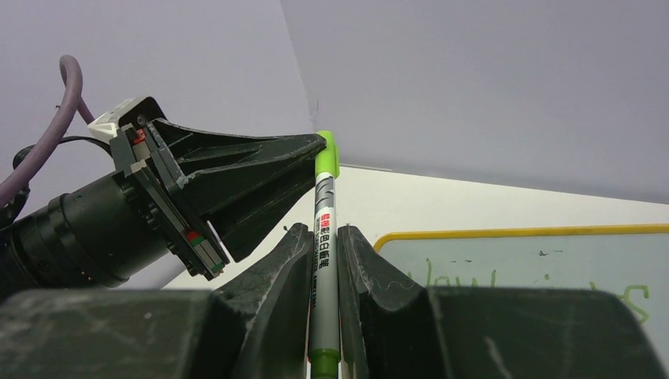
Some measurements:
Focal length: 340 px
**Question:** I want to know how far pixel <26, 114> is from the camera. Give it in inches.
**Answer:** Roughly 18.2 inches from the viewpoint.

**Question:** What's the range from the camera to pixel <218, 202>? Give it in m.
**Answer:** About 0.172 metres from the camera.

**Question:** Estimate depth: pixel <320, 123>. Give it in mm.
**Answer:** It's 916 millimetres away.

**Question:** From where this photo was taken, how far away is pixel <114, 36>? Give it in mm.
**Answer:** It's about 532 millimetres away.

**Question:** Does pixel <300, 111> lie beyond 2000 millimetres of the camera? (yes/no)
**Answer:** no

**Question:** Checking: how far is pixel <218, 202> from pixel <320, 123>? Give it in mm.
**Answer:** Close to 767 millimetres.

